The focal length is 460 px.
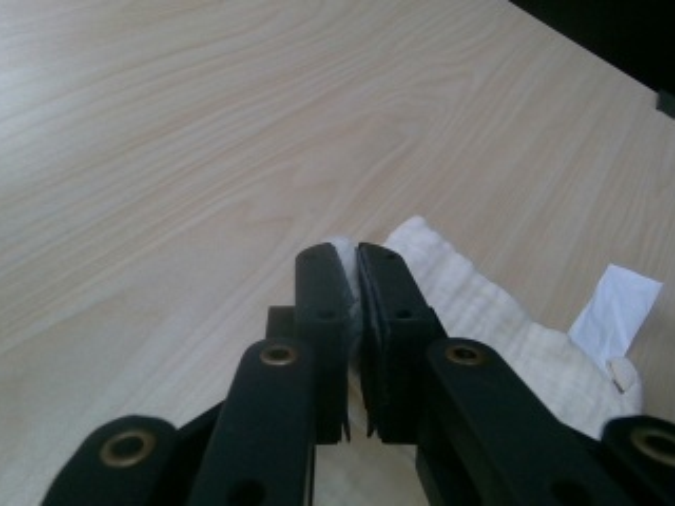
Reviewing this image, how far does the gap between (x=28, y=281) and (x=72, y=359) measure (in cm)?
3.8

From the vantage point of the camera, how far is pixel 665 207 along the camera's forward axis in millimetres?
357

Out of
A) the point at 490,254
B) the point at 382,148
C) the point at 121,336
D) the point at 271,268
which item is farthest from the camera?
the point at 382,148

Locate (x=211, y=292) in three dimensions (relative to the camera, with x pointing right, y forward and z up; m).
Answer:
(-0.054, 0.192, -0.017)

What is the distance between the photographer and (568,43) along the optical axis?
0.49 metres

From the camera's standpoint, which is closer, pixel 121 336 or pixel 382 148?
pixel 121 336

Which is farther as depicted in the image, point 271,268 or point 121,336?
point 271,268

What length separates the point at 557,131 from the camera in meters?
0.37

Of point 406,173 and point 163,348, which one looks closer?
point 163,348

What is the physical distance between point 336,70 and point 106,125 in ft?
0.54

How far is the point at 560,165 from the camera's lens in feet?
1.13

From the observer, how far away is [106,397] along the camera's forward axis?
155 millimetres

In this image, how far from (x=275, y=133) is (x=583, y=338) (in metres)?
0.20

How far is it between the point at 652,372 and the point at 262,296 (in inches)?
8.25

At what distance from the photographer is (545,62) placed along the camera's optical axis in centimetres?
44.1

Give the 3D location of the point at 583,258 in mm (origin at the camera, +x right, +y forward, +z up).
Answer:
(148, 290, -3)

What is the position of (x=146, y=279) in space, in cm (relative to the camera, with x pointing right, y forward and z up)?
(-8.0, 18.5, -1.1)

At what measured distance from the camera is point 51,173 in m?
0.20

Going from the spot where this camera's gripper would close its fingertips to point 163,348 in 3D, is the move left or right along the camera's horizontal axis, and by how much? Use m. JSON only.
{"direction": "left", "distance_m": 0.068}

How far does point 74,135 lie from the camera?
21.3 centimetres

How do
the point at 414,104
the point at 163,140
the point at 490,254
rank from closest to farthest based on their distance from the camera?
1. the point at 163,140
2. the point at 490,254
3. the point at 414,104

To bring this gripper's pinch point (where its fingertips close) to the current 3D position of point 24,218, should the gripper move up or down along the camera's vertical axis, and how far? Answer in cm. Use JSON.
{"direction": "up", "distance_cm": 2.1}

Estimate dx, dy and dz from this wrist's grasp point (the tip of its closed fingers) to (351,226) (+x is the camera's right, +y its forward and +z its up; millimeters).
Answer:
(5, 126, 20)

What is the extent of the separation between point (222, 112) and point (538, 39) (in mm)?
366

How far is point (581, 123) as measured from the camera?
15.48 inches

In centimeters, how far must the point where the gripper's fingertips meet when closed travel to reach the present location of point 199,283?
10.0

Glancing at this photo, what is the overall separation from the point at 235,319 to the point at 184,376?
3.1 cm
